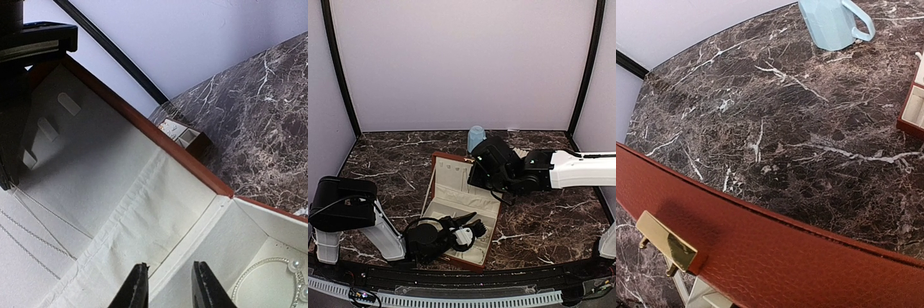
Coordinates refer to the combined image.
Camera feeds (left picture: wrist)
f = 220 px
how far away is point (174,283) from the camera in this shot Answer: 5.1 inches.
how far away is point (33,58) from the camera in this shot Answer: 3.4 inches.
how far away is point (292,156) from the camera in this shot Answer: 7.6 inches.
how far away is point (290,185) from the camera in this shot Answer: 6.8 inches.
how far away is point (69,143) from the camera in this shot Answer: 5.6 inches.
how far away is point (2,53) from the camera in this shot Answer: 2.8 inches.
